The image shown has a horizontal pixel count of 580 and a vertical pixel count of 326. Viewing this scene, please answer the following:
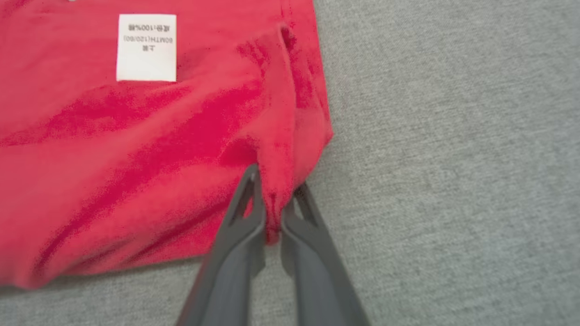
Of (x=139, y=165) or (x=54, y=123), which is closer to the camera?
(x=139, y=165)

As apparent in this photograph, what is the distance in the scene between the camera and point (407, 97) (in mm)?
146

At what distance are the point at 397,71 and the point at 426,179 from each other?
5.3cm

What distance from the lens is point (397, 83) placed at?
5.92 inches

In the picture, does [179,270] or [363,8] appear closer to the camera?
[179,270]

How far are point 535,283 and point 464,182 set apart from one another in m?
0.04

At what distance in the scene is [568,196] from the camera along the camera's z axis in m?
0.12

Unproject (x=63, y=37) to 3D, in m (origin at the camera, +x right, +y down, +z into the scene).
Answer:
(-0.136, -0.075, 0.189)

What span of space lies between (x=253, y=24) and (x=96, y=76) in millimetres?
88

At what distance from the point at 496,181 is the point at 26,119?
206 millimetres

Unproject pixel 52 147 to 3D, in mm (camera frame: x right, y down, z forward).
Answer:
(-110, -7, 149)

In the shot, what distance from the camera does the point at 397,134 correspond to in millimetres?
138

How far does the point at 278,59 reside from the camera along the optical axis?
0.13 metres

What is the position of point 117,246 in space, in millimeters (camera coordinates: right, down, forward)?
(-61, 30, 118)

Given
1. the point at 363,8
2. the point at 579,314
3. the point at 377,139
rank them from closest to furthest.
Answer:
the point at 579,314
the point at 377,139
the point at 363,8

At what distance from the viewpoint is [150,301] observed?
0.383 feet

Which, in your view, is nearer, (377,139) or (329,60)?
(377,139)

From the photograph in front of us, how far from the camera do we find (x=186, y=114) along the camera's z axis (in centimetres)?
13.0

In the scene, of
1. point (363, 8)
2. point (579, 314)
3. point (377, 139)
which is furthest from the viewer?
point (363, 8)

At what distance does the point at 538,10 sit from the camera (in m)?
0.16

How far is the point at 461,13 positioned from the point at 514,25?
0.02 metres

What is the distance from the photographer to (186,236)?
0.12 metres

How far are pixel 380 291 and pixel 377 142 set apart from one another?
0.180 ft
